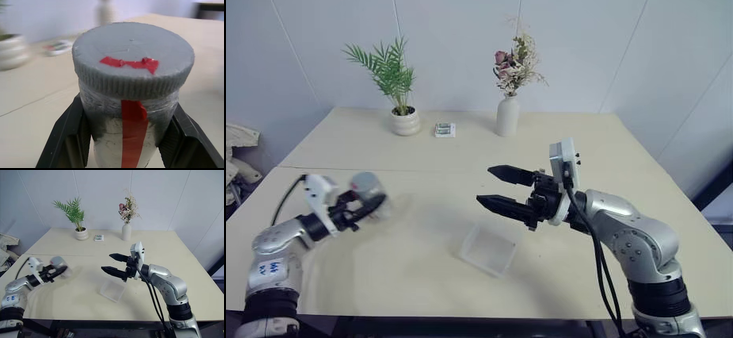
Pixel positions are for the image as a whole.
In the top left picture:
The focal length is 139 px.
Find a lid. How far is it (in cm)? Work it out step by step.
Position in the image: (133, 59)
Endpoints: (73, 61), (193, 61)
Apparent size = 193 - 73 = 120 px
Real size ≈ 4.8 cm
Depth = focal length × real size / apparent size = 139 × 4.8 / 120 = 5.6 cm
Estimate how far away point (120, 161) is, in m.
0.074
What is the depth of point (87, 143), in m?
0.071
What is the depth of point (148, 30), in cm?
6.6
